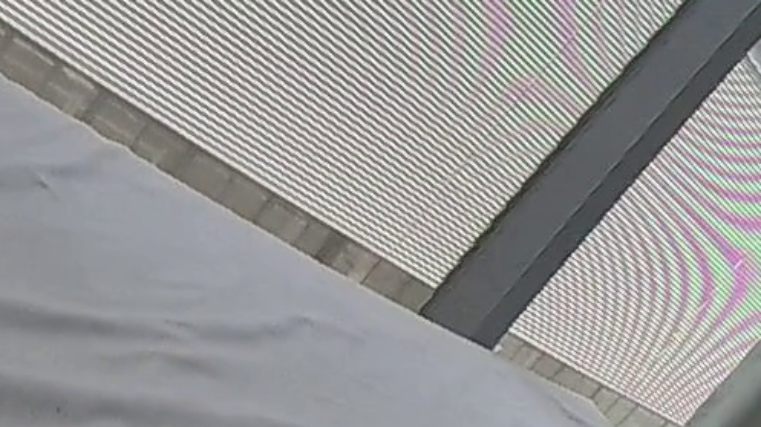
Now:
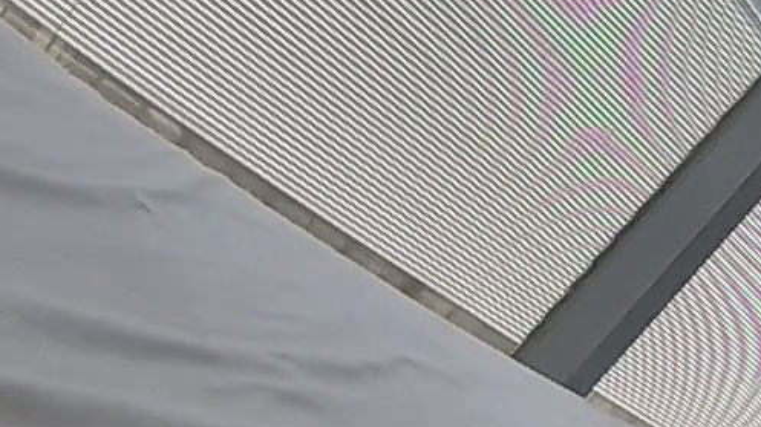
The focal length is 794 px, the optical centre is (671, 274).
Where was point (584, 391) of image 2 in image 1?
[494, 337]
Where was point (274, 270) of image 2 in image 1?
[182, 222]
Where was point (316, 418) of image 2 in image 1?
[218, 369]
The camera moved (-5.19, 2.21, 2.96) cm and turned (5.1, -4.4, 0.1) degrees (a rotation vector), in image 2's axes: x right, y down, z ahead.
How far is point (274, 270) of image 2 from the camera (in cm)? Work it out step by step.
In image 1: (182, 222)
Lens distortion: too large to triangulate
Depth ≈ 84.8 cm
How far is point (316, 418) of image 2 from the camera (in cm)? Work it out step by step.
In image 1: (218, 369)
Lens distortion: too large to triangulate
Depth ≈ 65.4 cm
